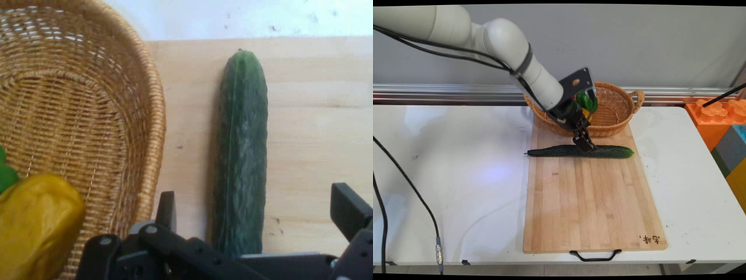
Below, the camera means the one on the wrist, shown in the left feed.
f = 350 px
Q: What is the distance between the camera and the yellow vegetable located at [34, 221] (centimeters)?
A: 23.3
Q: Estimate the true distance between the yellow vegetable located at [34, 221] and the spot at pixel [3, 71]. I need it in centimeters.
A: 16.6
Q: I need to know if the spot at pixel [267, 187] is closer than 50 cm to the camera. Write 1 for yes and 0 for no.
A: 1
Q: Camera distance of the spot at pixel [53, 135] (centimeters)?
A: 30.8
Q: Along the viewing direction, how far away is the spot at pixel [359, 33] (centimeters)?
A: 31.5
Q: What's the camera's distance to the spot at pixel [189, 153] (centimeters)?
A: 29.4
Q: Tell me how far into the scene the spot at pixel [198, 43] sits, measured from the camera. I need it in centimeters.
A: 32.8
